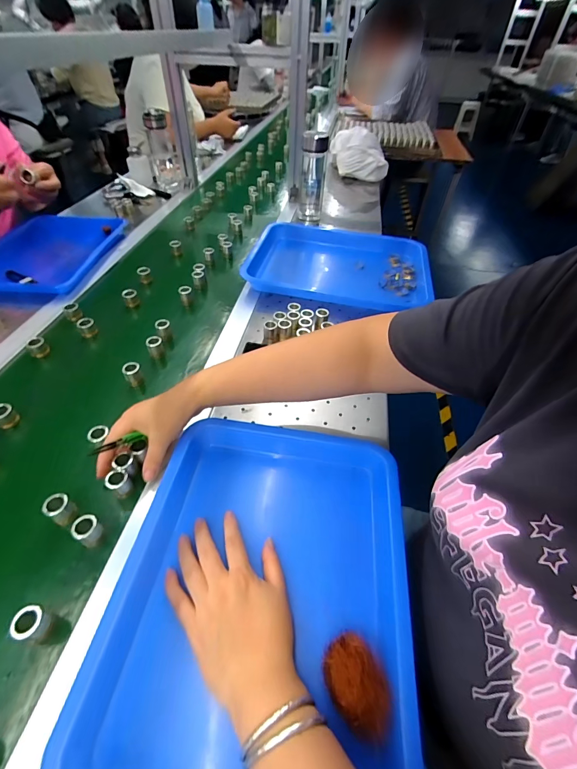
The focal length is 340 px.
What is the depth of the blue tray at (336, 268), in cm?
76.0
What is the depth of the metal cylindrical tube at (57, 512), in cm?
36.8
